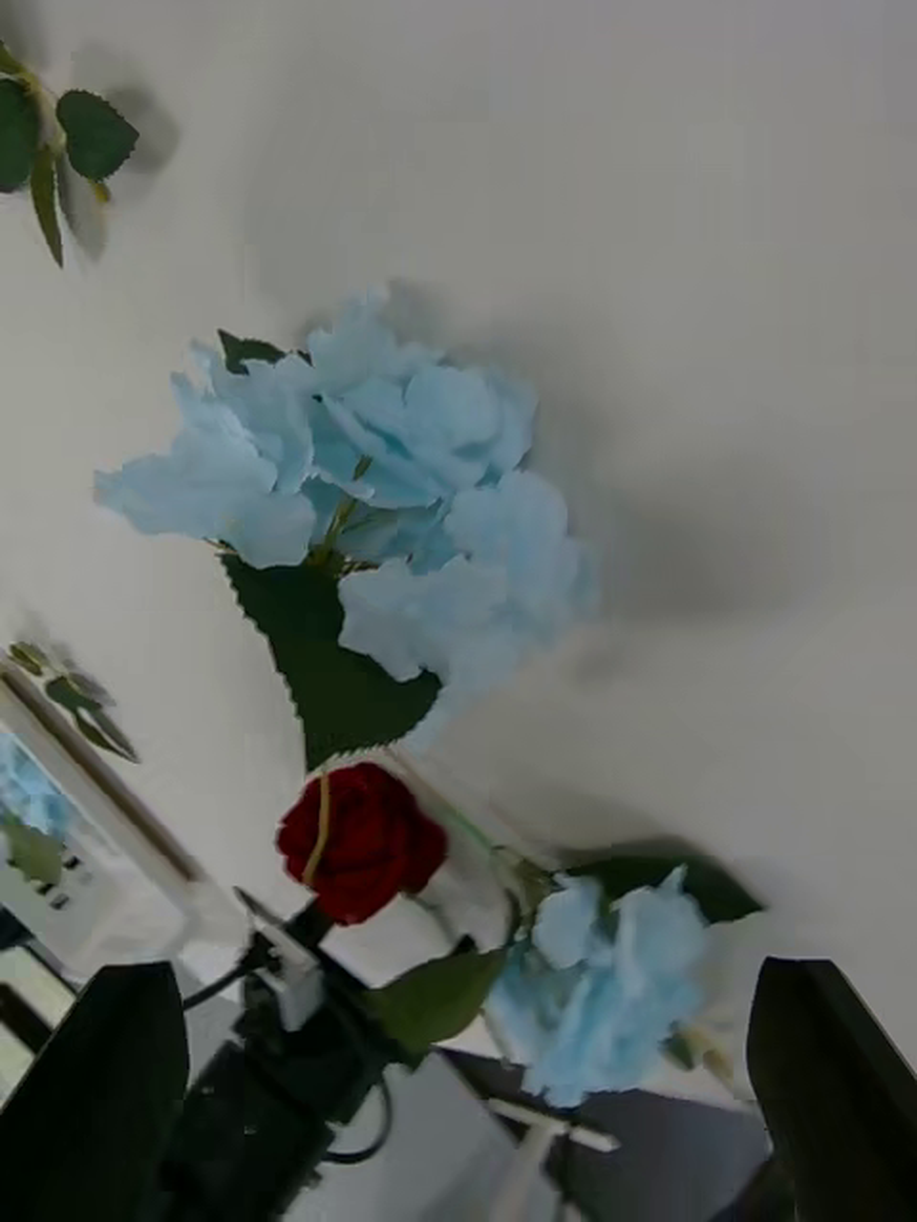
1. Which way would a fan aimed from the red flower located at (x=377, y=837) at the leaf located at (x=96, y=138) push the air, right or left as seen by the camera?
left
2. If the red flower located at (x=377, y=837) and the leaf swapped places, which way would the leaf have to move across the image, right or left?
right
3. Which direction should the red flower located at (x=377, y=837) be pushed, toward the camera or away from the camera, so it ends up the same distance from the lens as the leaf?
toward the camera
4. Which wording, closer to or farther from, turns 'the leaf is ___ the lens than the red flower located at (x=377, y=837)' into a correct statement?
closer to
